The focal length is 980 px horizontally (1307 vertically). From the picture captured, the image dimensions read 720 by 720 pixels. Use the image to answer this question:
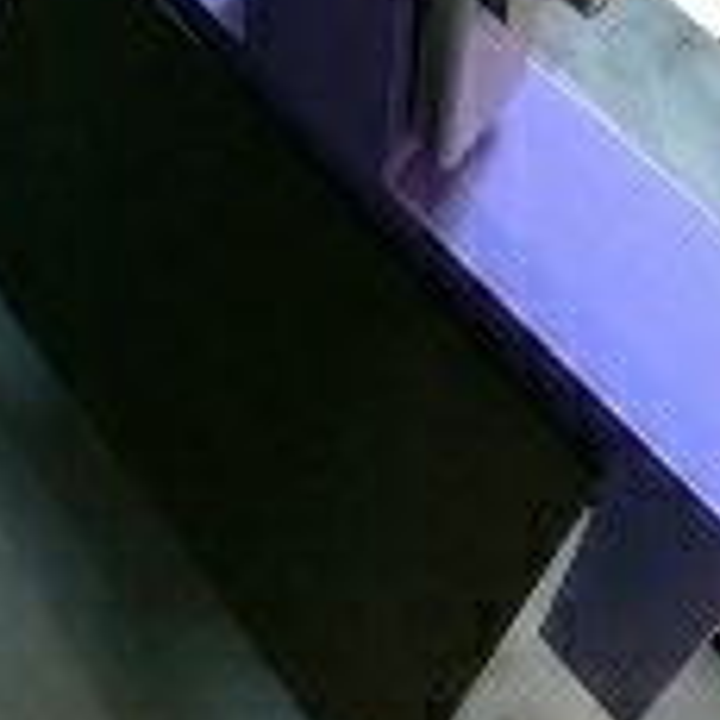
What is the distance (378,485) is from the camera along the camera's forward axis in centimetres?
14.7

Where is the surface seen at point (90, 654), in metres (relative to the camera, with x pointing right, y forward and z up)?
(-0.034, 0.125, -0.027)

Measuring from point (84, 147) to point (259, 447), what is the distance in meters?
0.049

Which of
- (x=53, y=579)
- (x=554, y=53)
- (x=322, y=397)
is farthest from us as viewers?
(x=554, y=53)

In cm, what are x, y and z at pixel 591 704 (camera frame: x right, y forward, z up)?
(5.3, 23.6, -5.9)

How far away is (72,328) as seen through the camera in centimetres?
16.4

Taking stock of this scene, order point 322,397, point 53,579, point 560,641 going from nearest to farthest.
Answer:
point 53,579, point 322,397, point 560,641

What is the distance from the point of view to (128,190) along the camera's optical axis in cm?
15.9

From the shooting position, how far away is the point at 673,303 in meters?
0.139

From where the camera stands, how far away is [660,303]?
0.457 ft

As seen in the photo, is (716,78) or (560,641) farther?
(716,78)

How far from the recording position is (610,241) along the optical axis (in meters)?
0.143

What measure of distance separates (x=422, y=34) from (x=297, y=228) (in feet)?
0.119

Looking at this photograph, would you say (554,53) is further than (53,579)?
Yes

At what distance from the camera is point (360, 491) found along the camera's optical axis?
0.148 meters

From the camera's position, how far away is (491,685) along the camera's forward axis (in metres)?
0.204

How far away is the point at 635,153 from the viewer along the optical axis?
0.150 meters

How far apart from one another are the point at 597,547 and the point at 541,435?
18mm

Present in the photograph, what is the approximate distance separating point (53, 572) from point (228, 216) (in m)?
0.049

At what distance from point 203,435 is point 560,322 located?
0.187 feet

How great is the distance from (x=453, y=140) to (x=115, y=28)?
0.208 ft

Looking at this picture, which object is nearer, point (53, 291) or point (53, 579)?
point (53, 579)

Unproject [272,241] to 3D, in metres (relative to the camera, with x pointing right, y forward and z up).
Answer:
(-0.014, 0.151, 0.014)
